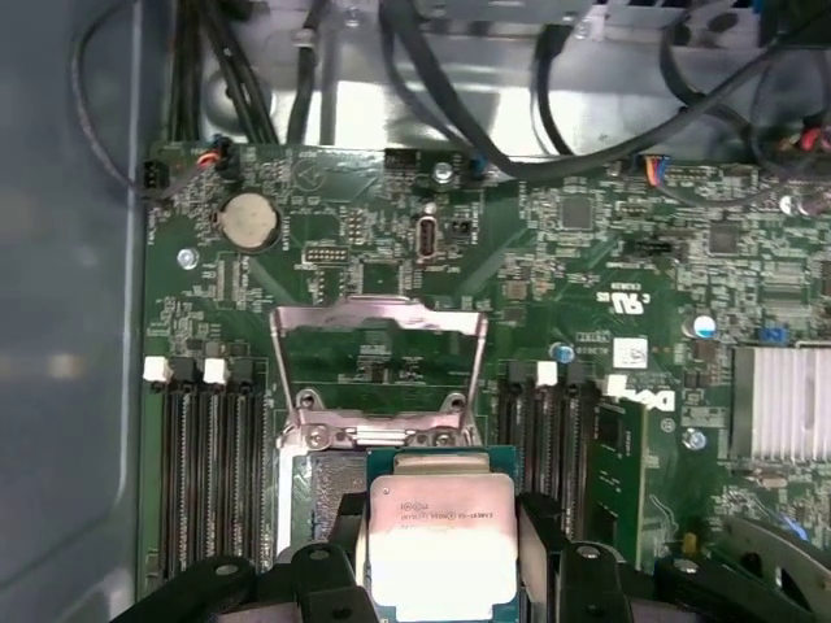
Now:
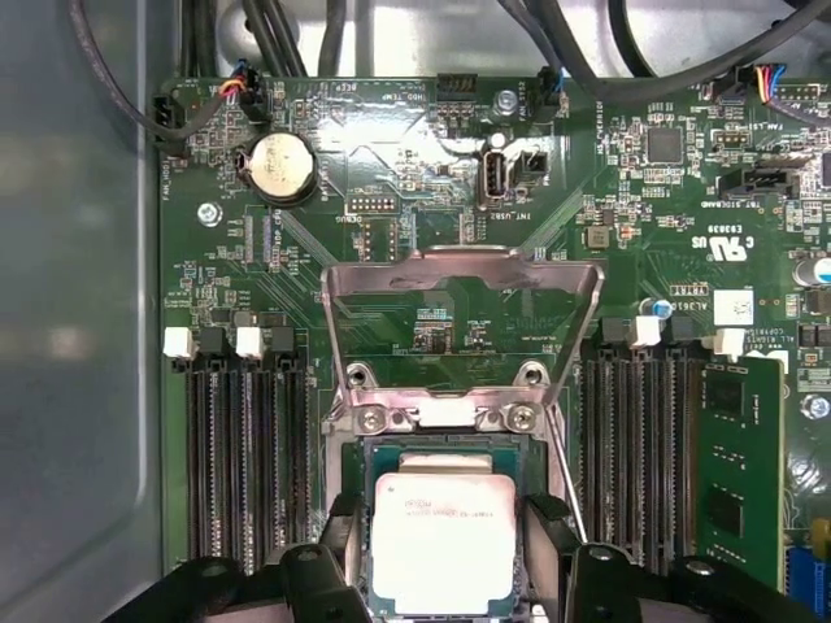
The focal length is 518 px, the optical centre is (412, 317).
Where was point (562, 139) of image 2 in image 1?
[490, 204]
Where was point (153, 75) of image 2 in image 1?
[143, 141]
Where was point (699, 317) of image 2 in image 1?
[600, 360]
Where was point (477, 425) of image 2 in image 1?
[406, 444]
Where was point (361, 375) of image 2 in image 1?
[312, 399]
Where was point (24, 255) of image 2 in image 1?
[32, 305]
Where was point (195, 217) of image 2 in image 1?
[175, 260]
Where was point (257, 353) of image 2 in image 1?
[221, 380]
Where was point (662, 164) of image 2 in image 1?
[574, 229]
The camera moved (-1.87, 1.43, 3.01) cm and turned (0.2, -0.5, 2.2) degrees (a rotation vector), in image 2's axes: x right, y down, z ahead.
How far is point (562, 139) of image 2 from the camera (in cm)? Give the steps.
Same point in image 1: (490, 204)
Lens distortion: small
Without the rotation = (490, 204) rotated by (-0.2, 0.5, -2.2) degrees = (490, 203)
Shift in x = 490 - 562 = -72 px
Pixels from centre = 490 - 412 = 78 px
Depth = (focal length * move right - pixels from centre * move ahead) / shift = (518 * (-1.87) - 78 * 3.01) / (-72) = (-968.66 - 234.78) / (-72) = -1203.44 / (-72) = 16.7 cm
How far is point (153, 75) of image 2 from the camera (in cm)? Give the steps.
Same point in image 1: (143, 141)
Lens distortion: small
Without the rotation = (143, 141) rotated by (-0.2, 0.5, -2.2) degrees = (143, 154)
Shift in y = 154 - 75 = 79 px
Pixels from centre = 154 - 317 = -163 px
Depth = (focal length * move down - pixels from centre * move ahead) / shift = (518 * 1.43 - (-163) * 3.01) / 79 = (740.74 - (-490.63)) / 79 = 1231.37 / 79 = 15.6 cm
